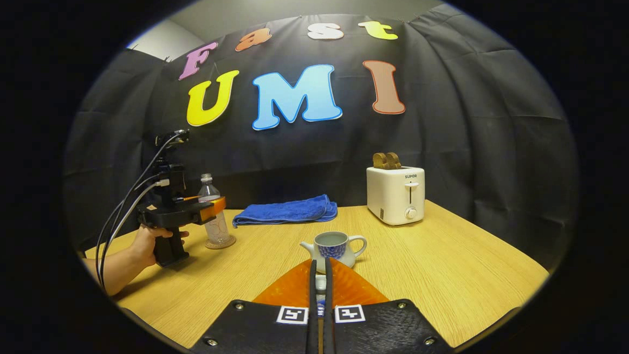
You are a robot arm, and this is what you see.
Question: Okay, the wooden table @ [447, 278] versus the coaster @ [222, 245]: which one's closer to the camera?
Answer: The wooden table

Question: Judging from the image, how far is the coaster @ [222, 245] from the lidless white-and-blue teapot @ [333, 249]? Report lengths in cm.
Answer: 29.7 centimeters

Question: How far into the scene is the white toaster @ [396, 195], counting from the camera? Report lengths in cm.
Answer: 39.7 centimeters

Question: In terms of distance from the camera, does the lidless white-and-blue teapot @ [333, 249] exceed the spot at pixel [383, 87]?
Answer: No

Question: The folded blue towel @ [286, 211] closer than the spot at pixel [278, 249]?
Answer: No

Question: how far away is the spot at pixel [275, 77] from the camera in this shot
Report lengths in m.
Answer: 0.637 meters

